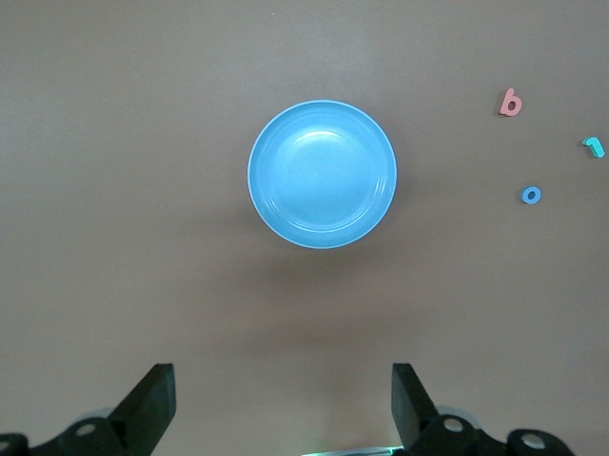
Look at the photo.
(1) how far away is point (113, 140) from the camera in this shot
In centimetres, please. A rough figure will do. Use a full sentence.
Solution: The depth of point (113, 140) is 50 centimetres.
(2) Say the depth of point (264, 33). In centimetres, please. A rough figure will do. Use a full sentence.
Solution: Point (264, 33) sits 46 centimetres from the camera.
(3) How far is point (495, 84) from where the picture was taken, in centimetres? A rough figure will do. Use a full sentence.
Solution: Point (495, 84) is at a depth of 48 centimetres.
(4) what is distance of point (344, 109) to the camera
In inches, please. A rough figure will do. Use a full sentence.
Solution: In this image, the depth of point (344, 109) is roughly 19 inches.
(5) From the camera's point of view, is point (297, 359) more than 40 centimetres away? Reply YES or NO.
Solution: YES
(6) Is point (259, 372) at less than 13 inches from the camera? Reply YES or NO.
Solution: NO
